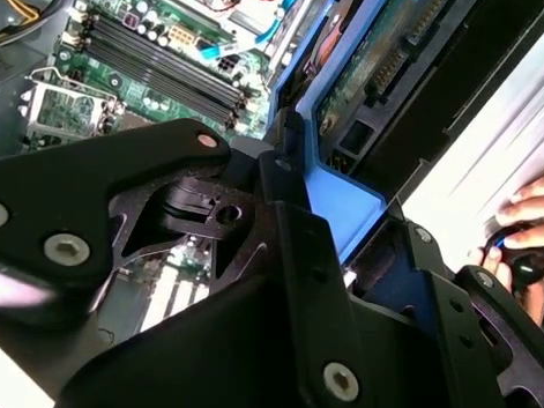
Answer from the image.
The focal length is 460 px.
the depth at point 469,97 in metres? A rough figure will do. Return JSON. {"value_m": 0.12}
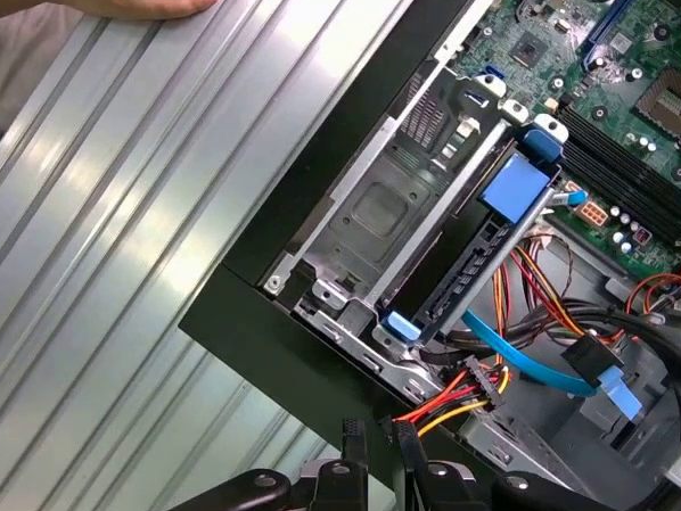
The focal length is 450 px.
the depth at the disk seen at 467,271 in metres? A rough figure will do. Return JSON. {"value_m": 0.21}
